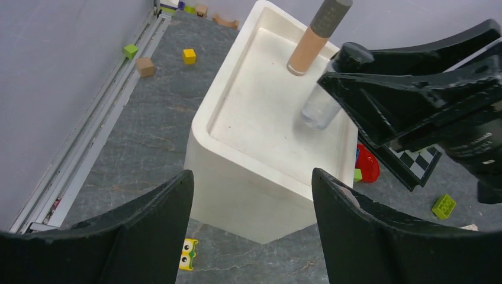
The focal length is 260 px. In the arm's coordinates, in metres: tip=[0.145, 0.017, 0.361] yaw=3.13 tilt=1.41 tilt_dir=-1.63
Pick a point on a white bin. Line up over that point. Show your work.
White bin: at (255, 150)
Spot straight below the gripper: (195, 251)
Error right in the image ≈ 0.038 m
Error up in the image ≈ 0.081 m
Image right, in the arm's axes = (cos(yaw), sin(yaw)) = (cos(3.13), sin(3.13)) = (-1.000, 0.012)
Image up, in the arm's axes = (-sin(yaw), cos(yaw)) = (-0.012, -1.000)
Move = error right × image right + error up × image up = 0.038 × (-1.000, 0.012) + 0.081 × (-0.012, -1.000) = (-0.039, -0.081) m
Target = tip + move = (0.145, 0.017) + (-0.039, -0.081) = (0.106, -0.064) m
Distance to move = √((-0.039)² + (-0.081)²) = 0.090 m
Lined up before moving (within 0.02 m)? 0.090 ≥ 0.02, so no
